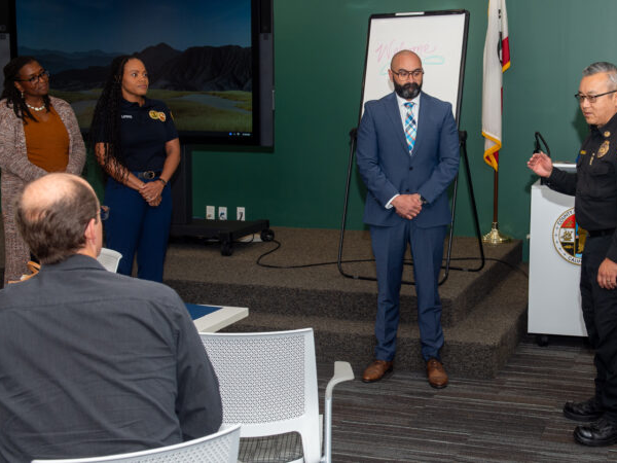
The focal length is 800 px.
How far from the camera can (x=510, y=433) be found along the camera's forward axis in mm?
3327

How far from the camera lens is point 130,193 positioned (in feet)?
13.3

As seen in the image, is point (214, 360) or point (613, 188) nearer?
point (214, 360)

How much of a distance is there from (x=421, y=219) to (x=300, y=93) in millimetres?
3078

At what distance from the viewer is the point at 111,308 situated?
1.51m

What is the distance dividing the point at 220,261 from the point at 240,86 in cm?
136

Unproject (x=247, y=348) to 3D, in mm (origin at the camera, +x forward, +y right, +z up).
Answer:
(2032, -156, -297)

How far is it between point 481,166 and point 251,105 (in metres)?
1.85

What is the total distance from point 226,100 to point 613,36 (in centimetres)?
283

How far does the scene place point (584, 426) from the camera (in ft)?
10.7

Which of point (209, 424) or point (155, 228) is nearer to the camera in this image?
point (209, 424)

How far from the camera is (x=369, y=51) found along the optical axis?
5.27m

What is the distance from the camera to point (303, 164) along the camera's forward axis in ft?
22.1

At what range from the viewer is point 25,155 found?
397cm

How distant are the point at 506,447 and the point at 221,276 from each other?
2.30 metres

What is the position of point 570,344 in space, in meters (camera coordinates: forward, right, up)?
(4.56, 1.52, -0.65)

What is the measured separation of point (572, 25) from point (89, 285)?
5081 mm

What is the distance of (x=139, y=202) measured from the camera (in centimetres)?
407

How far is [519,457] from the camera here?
10.2ft

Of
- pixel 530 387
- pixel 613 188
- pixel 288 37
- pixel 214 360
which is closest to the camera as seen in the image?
pixel 214 360

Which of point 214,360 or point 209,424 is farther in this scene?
point 214,360

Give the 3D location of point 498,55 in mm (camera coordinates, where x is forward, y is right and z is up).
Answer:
(5595, 1344, 1250)

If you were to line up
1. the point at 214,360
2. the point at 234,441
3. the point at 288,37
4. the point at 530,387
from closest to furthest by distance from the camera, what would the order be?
the point at 234,441, the point at 214,360, the point at 530,387, the point at 288,37
